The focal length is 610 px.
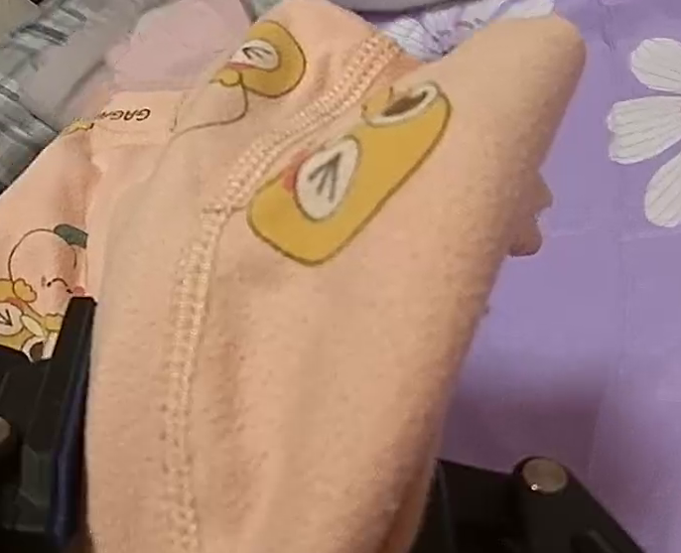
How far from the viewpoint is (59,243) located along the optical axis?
0.506 feet

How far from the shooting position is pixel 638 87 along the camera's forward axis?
18.17 inches

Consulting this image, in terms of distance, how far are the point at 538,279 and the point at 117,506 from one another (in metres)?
0.359

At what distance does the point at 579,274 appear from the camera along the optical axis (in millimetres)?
379

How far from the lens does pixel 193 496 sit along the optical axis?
0.230ft

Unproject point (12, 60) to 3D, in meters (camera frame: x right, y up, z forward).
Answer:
(-0.663, 0.437, 1.058)

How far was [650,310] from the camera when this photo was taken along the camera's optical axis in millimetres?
333

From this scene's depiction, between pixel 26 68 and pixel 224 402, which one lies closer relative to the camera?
pixel 224 402

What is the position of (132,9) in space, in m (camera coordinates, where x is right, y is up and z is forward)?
(-0.391, 0.517, 1.049)

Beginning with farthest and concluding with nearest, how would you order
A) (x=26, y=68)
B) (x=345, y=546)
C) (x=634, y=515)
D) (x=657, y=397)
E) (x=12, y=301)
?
(x=26, y=68), (x=657, y=397), (x=634, y=515), (x=12, y=301), (x=345, y=546)

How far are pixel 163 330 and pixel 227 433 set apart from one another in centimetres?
1.8

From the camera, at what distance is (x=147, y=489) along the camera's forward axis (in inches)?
2.84

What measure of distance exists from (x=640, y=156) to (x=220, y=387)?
430 millimetres

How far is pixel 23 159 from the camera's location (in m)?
0.941

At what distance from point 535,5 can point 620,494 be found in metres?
0.455

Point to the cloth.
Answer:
(302,269)

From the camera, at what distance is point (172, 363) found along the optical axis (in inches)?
3.04

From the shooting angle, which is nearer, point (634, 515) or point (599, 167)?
point (634, 515)
